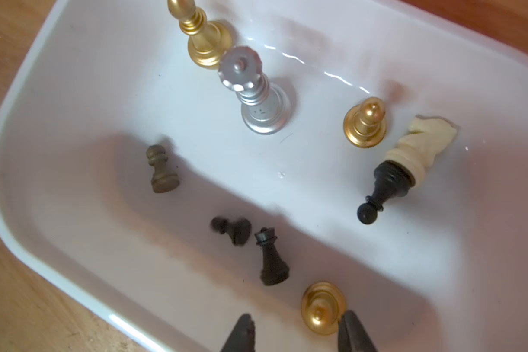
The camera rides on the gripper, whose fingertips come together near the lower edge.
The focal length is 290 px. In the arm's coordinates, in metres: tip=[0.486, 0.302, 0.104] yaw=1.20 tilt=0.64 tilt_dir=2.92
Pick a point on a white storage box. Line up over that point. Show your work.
White storage box: pixel (40, 99)
Going straight down, the gripper lands at: (314, 277)
Offset right in the picture ≈ -0.136 m
Offset up in the picture ≈ 0.087 m
Picture right, in the arm's axes = (cos(yaw), sin(yaw)) = (cos(1.20), sin(1.20)) = (0.362, 0.932)
Picture up, in the arm's axes = (-sin(yaw), cos(yaw)) = (-0.932, 0.362)
Move = offset right × picture right + offset up × picture up = -0.136 × (0.362, 0.932) + 0.087 × (-0.932, 0.362) = (-0.130, -0.095) m
Target = tip + move = (0.486, 0.302) + (-0.130, -0.095) = (0.356, 0.207) m
Length of the move = √((-0.130)² + (-0.095)²) = 0.161 m
Lined up already (within 0.02 m)? 0.161 ≥ 0.02, so no
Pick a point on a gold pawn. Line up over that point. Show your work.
Gold pawn: pixel (321, 308)
Going straight down, the gripper lands at: (314, 277)
Offset right in the picture ≈ 0.005 m
Offset up in the picture ≈ -0.013 m
Picture right, in the arm's axes = (cos(yaw), sin(yaw)) = (cos(1.20), sin(1.20)) = (0.362, 0.932)
Picture up, in the arm's axes = (-sin(yaw), cos(yaw)) = (-0.932, 0.362)
Move = offset right × picture right + offset up × picture up = 0.005 × (0.362, 0.932) + (-0.013) × (-0.932, 0.362) = (0.014, 0.000) m
Target = tip + move = (0.486, 0.302) + (0.014, 0.000) = (0.500, 0.302) m
Length of the move = √(0.014² + 0.000²) = 0.014 m
Lined up already (within 0.02 m)? 0.014 < 0.02, so yes
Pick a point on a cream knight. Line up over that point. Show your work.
Cream knight: pixel (418, 153)
Going straight down, the gripper lands at: (314, 277)
Offset right in the picture ≈ 0.059 m
Offset up in the picture ≈ 0.067 m
Picture right, in the arm's axes = (cos(yaw), sin(yaw)) = (cos(1.20), sin(1.20)) = (0.362, 0.932)
Picture up, in the arm's axes = (-sin(yaw), cos(yaw)) = (-0.932, 0.362)
Move = offset right × picture right + offset up × picture up = 0.059 × (0.362, 0.932) + 0.067 × (-0.932, 0.362) = (-0.041, 0.079) m
Target = tip + move = (0.486, 0.302) + (-0.041, 0.079) = (0.445, 0.381) m
Length of the move = √((-0.041)² + 0.079²) = 0.089 m
Lined up already (within 0.02 m)? 0.089 ≥ 0.02, so no
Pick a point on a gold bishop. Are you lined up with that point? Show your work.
Gold bishop: pixel (198, 32)
Going straight down, the gripper lands at: (314, 277)
Offset right in the picture ≈ -0.065 m
Offset up in the picture ≈ 0.131 m
Picture right, in the arm's axes = (cos(yaw), sin(yaw)) = (cos(1.20), sin(1.20)) = (0.362, 0.932)
Picture up, in the arm's axes = (-sin(yaw), cos(yaw)) = (-0.932, 0.362)
Move = offset right × picture right + offset up × picture up = -0.065 × (0.362, 0.932) + 0.131 × (-0.932, 0.362) = (-0.146, -0.013) m
Target = tip + move = (0.486, 0.302) + (-0.146, -0.013) = (0.340, 0.289) m
Length of the move = √((-0.146)² + (-0.013)²) = 0.147 m
Lined up (within 0.02 m)? 0.147 ≥ 0.02, so no
